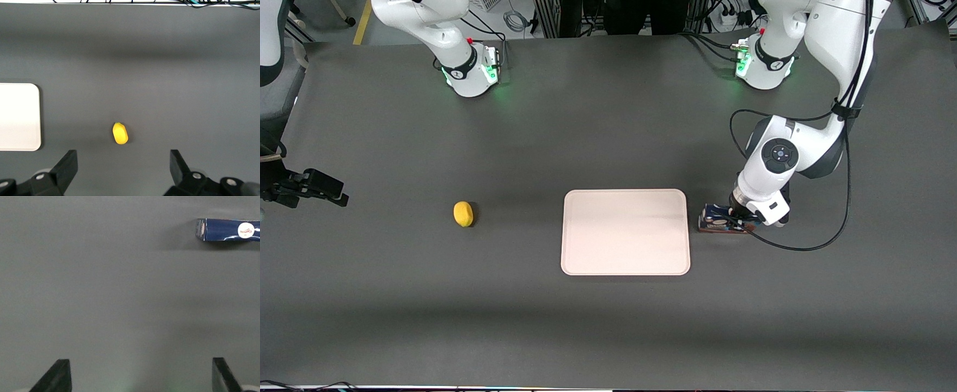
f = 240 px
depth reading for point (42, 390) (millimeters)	123
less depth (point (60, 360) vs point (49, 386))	point (49, 386)
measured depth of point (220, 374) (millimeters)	125
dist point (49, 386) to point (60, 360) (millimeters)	26
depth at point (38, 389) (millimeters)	125
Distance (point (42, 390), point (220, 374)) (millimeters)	89
